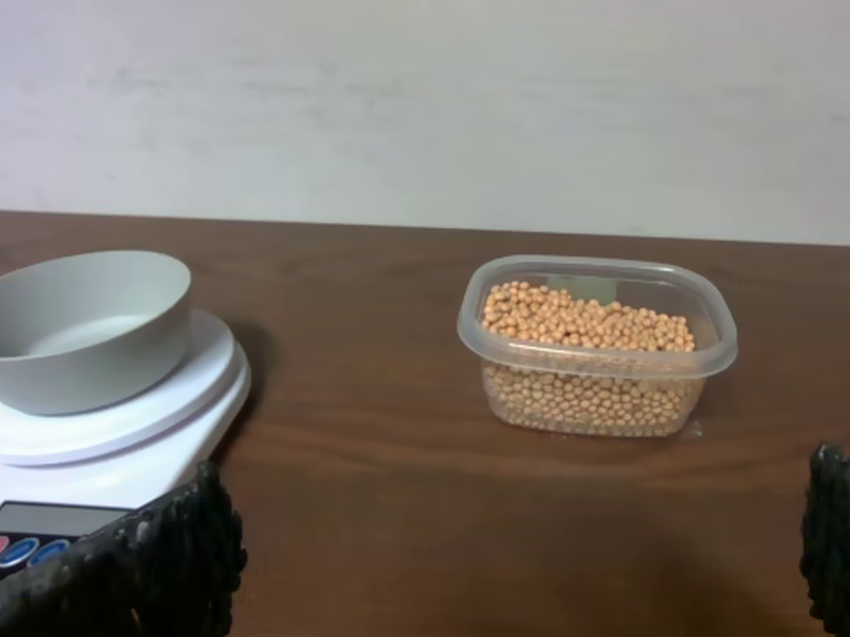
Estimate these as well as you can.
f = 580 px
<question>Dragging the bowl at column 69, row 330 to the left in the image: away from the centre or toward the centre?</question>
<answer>Away from the centre.</answer>
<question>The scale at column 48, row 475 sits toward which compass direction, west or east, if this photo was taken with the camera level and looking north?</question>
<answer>West.</answer>
